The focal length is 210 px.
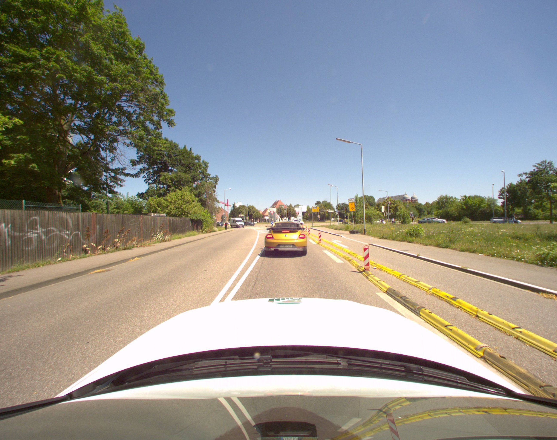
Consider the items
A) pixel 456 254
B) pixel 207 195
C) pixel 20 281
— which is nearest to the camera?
pixel 20 281

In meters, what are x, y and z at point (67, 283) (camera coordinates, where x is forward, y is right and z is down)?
(5.93, -6.12, 1.82)

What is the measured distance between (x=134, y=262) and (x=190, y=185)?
26634 millimetres

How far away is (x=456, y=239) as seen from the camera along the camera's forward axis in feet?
32.5

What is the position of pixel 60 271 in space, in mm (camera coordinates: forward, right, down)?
(6772, -7215, 1701)

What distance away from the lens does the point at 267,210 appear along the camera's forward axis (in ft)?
145

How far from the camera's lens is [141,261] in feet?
29.7

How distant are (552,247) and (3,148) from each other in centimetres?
1444

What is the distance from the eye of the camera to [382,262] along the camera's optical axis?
23.9 ft

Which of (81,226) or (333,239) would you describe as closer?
(81,226)

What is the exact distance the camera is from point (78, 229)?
31.3ft

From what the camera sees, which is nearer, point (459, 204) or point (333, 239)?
point (333, 239)

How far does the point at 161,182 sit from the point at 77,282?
28058mm

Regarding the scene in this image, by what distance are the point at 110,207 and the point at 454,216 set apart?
295ft

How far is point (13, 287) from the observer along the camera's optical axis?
16.7 ft

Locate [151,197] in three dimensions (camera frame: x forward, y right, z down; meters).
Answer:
(31.41, -19.72, -3.23)

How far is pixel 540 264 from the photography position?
6015 mm

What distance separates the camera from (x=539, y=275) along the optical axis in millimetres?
5042

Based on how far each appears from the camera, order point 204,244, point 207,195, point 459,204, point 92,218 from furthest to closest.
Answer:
point 459,204
point 207,195
point 204,244
point 92,218

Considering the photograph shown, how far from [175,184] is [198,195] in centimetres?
391

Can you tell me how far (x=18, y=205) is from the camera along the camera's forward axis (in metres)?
24.0

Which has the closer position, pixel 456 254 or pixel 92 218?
pixel 456 254

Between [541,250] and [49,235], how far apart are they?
674 inches
